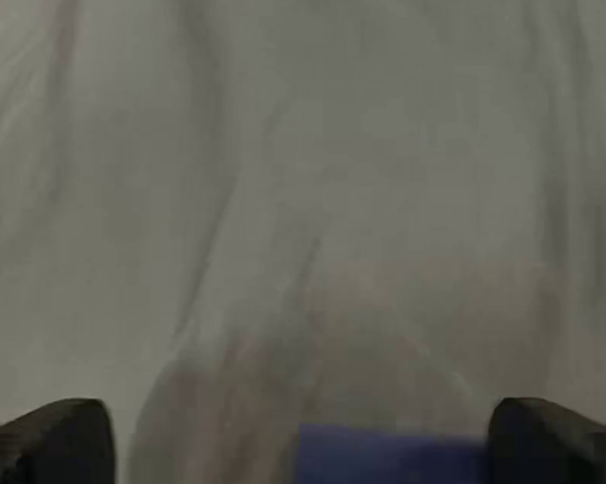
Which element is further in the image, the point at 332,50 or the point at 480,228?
the point at 332,50

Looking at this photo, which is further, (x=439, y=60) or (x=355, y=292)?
(x=439, y=60)

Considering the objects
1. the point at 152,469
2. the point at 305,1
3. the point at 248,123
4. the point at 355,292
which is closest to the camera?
the point at 152,469

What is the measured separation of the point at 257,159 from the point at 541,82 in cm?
13.8

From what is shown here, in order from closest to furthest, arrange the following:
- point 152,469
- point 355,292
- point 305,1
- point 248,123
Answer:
1. point 152,469
2. point 355,292
3. point 248,123
4. point 305,1

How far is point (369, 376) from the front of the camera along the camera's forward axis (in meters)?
0.122

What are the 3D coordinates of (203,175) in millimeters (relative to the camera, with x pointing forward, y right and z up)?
(145, -34, 23)

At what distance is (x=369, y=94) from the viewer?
0.535 ft

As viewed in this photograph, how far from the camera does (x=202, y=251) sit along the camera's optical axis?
5.27 inches

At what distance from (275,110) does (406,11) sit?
9.2cm

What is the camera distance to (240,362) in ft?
0.399

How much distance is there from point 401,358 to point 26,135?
0.524 feet

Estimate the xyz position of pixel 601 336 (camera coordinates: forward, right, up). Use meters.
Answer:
(0.130, 0.105, -0.035)

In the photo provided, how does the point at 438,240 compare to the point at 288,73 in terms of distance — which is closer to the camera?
the point at 438,240

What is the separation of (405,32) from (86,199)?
15.2 centimetres

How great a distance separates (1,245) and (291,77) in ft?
0.414

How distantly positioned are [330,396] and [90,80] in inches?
5.98

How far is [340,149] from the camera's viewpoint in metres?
0.152

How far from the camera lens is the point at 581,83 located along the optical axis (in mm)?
178

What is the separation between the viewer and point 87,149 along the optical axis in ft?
0.479

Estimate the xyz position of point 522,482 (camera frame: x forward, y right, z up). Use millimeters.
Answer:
(81, 49, -55)

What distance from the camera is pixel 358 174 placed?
0.486ft

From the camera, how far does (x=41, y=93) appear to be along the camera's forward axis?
15.6 centimetres
